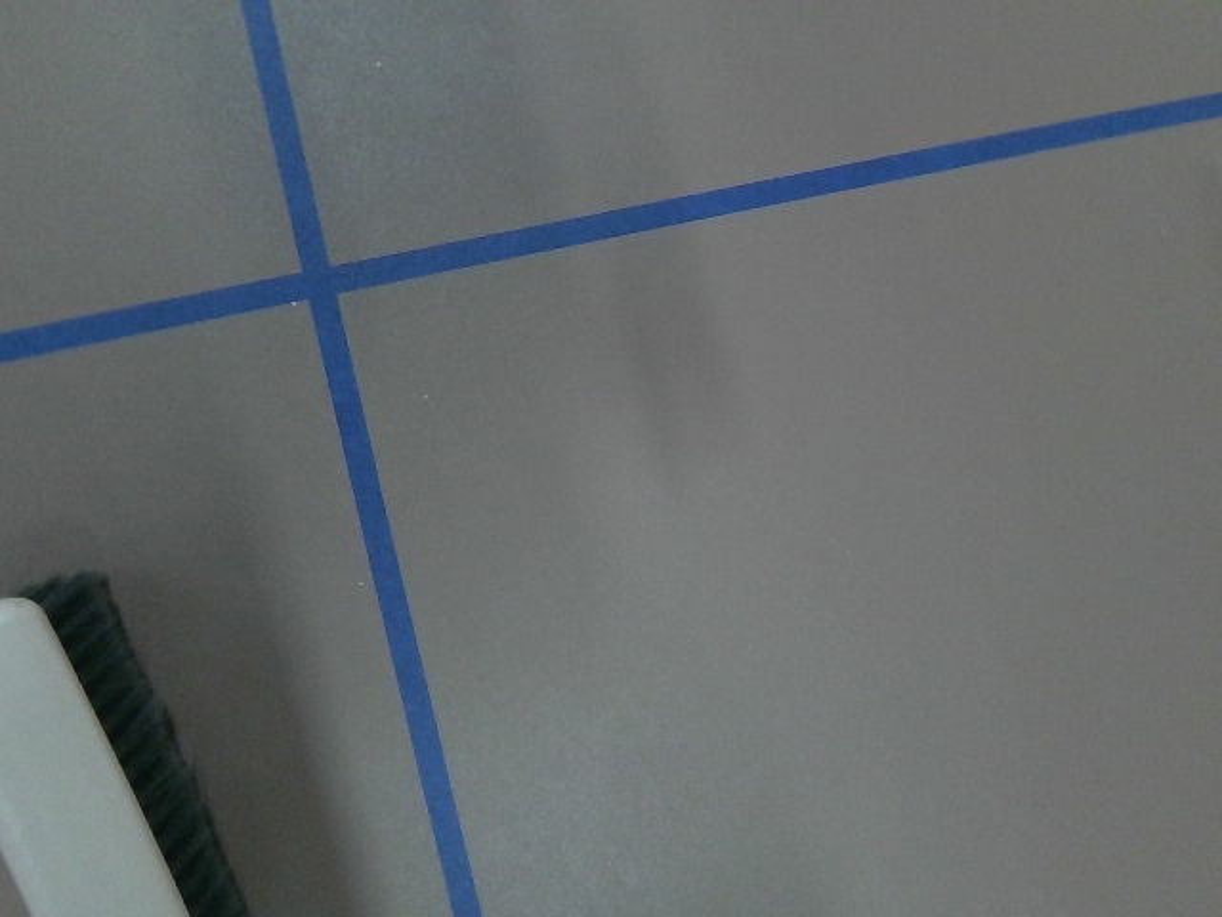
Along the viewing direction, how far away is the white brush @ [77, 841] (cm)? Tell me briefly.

25.3 centimeters.

